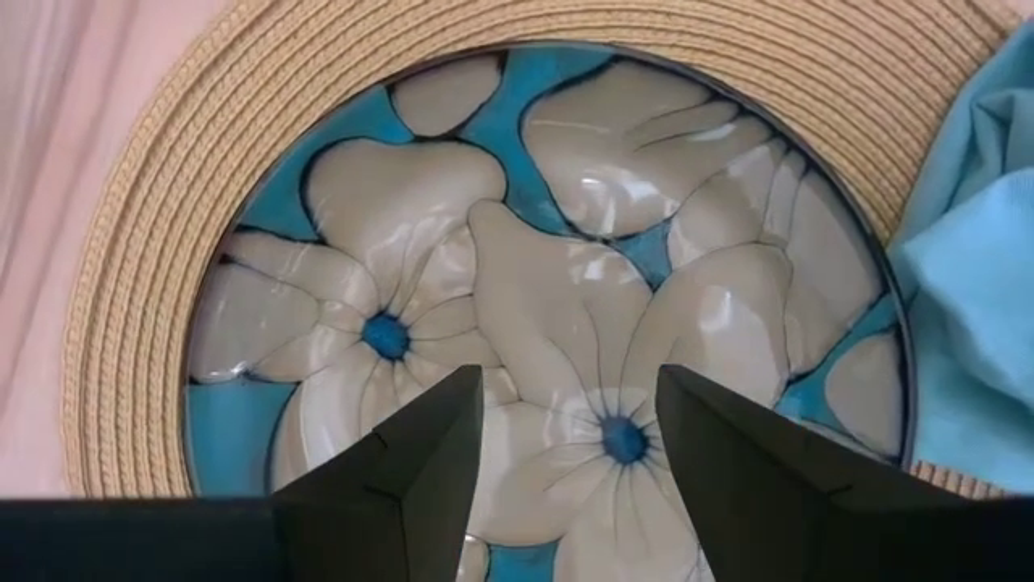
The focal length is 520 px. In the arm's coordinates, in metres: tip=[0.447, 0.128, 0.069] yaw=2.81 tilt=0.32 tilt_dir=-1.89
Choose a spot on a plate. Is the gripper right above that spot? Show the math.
Plate: at (551, 217)
Going straight down, the gripper lands at: (553, 346)
Error right in the image: about -0.001 m
Error up in the image: about 0.041 m
Image right, in the arm's axes = (cos(yaw), sin(yaw)) = (cos(2.81), sin(2.81)) = (-0.946, 0.326)
Image up, in the arm's axes = (-sin(yaw), cos(yaw)) = (-0.326, -0.946)
Move = error right * image right + error up * image up = -0.001 * (-0.946, 0.326) + 0.041 * (-0.326, -0.946) = (-0.012, -0.039) m
Target = tip + move = (0.447, 0.128) + (-0.012, -0.039) = (0.435, 0.089) m
Length of the move = sqrt((-0.012)^2 + (-0.039)^2) = 0.041 m
Lined up (within 0.02 m)? 0.041 >= 0.02, so no
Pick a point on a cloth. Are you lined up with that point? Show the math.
Cloth: at (963, 240)
Going straight down, the gripper lands at: (553, 346)
Error right in the image: about 0.104 m
Error up in the image: about 0.032 m
Image right, in the arm's axes = (cos(yaw), sin(yaw)) = (cos(2.81), sin(2.81)) = (-0.946, 0.326)
Image up, in the arm's axes = (-sin(yaw), cos(yaw)) = (-0.326, -0.946)
Move = error right * image right + error up * image up = 0.104 * (-0.946, 0.326) + 0.032 * (-0.326, -0.946) = (-0.109, 0.004) m
Target = tip + move = (0.447, 0.128) + (-0.109, 0.004) = (0.338, 0.132) m
Length of the move = sqrt((-0.109)^2 + 0.004^2) = 0.109 m
Lined up (within 0.02 m)? 0.109 >= 0.02, so no
